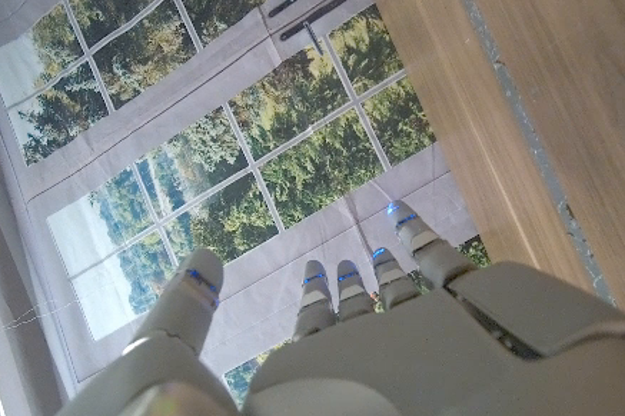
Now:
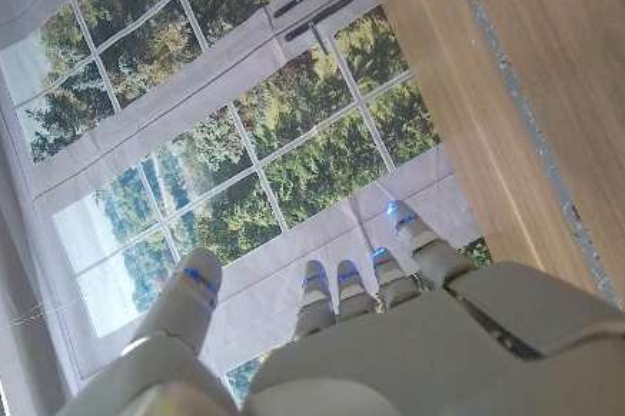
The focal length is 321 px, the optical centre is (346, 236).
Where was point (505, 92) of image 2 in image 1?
[499, 91]
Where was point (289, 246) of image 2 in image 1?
[286, 246]
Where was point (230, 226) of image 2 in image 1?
[227, 227]
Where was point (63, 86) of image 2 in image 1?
[56, 87]
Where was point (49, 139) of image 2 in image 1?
[42, 140]
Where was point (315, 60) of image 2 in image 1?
[310, 60]
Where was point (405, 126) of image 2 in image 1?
[401, 125]
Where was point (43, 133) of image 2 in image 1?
[36, 135]
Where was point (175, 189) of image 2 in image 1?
[170, 190]
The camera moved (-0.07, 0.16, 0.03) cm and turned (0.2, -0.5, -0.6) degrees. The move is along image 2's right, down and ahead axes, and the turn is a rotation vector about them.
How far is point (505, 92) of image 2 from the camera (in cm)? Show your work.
In image 1: (499, 91)
Lens distortion: small, but non-square pixels can throw off triangulation
Depth ≈ 24.8 cm
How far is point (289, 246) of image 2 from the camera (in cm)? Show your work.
In image 1: (286, 246)
Lens distortion: small
Corrected for the turn = (286, 246) rotated by (-0.2, 0.5, 0.6) degrees = (289, 246)
Shift in x = 289 - 289 = 0 px, too small to triangulate
Depth ≈ 52.5 cm
